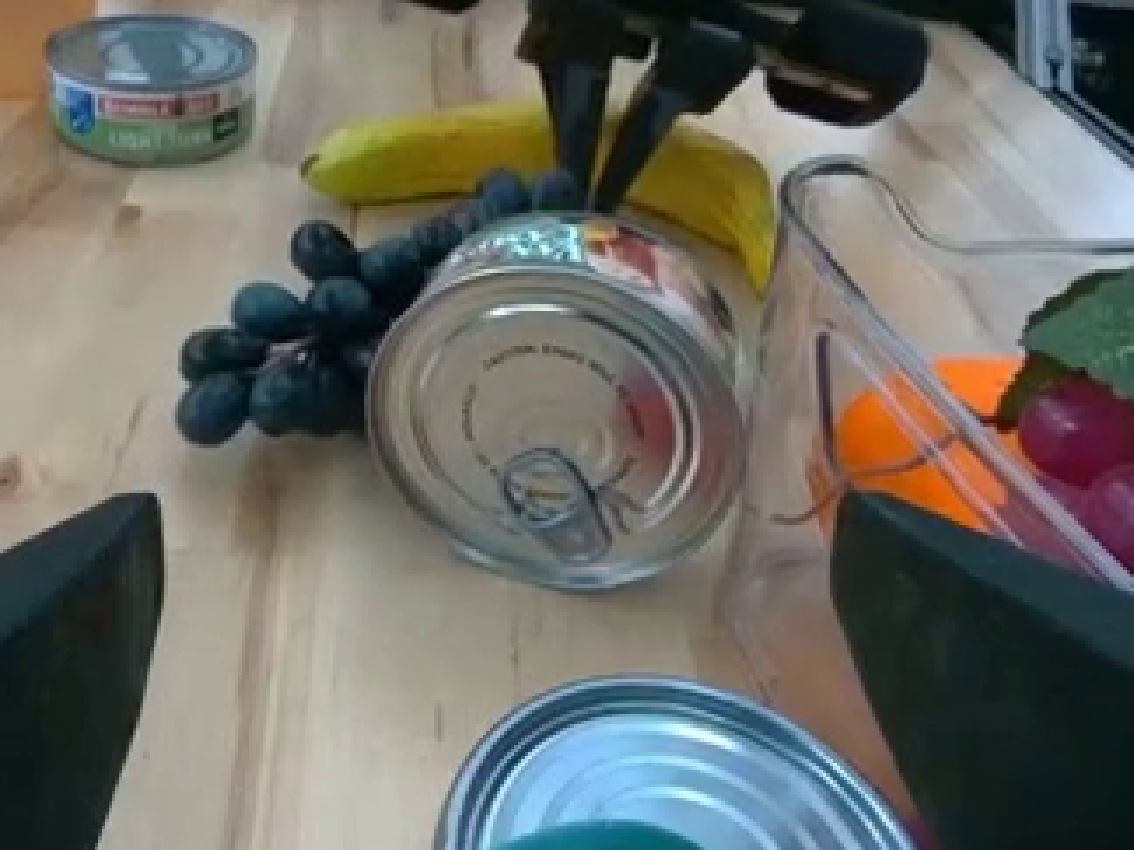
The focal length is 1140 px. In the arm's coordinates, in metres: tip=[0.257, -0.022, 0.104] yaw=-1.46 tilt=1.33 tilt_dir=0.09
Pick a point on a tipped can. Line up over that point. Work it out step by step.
Tipped can: pixel (565, 411)
Where the gripper would land: below the image
Offset right in the image ≈ 0.031 m
Offset up in the image ≈ 0.118 m
Image right, in the arm's axes = (cos(yaw), sin(yaw)) = (cos(-1.46), sin(-1.46)) = (0.111, -0.994)
Image up, in the arm's axes = (-sin(yaw), cos(yaw)) = (0.994, 0.111)
Move = offset right × image right + offset up × image up = 0.031 × (0.111, -0.994) + 0.118 × (0.994, 0.111) = (0.121, -0.018) m
Target = tip + move = (0.257, -0.022) + (0.121, -0.018) = (0.378, -0.040) m
Distance to move = √(0.121² + (-0.018)²) = 0.122 m
Lined up already (within 0.02 m)? 0.122 ≥ 0.02, so no
